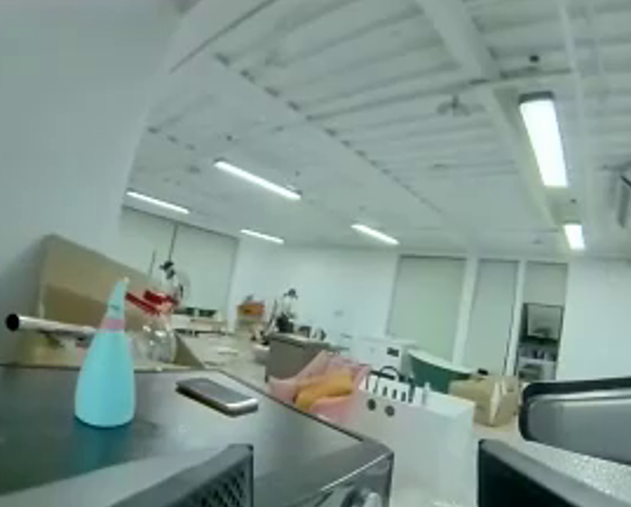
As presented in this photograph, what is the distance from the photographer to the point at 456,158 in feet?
10.714

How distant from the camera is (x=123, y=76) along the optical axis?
1552 millimetres

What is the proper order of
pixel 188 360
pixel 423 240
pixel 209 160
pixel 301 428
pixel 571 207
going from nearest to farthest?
pixel 301 428 < pixel 188 360 < pixel 571 207 < pixel 209 160 < pixel 423 240

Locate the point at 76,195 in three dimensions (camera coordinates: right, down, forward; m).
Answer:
(-1.095, -0.262, 1.486)

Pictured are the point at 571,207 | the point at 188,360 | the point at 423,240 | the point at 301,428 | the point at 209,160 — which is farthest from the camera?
the point at 423,240

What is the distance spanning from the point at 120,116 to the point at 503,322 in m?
5.506

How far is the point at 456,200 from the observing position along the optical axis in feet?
14.264

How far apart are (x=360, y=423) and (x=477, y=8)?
342.8 centimetres

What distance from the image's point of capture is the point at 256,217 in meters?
6.143

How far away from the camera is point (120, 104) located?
5.187 feet

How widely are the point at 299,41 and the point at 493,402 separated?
15.147ft

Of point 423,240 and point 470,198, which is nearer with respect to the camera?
point 470,198

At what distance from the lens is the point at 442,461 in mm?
2664

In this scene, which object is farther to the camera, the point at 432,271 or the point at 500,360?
the point at 432,271

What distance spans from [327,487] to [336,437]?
0.576 feet

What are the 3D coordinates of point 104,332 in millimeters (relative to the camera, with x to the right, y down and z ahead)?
(-301, 108, 467)

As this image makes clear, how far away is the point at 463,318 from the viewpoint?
207.95 inches

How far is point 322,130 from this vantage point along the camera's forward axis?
10.992 feet

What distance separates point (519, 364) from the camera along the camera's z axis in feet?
15.610

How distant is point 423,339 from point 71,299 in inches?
206.61

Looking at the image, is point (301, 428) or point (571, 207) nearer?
point (301, 428)

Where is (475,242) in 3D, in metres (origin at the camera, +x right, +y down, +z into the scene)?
(2.793, -0.198, 5.762)

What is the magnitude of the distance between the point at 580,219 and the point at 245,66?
4203mm
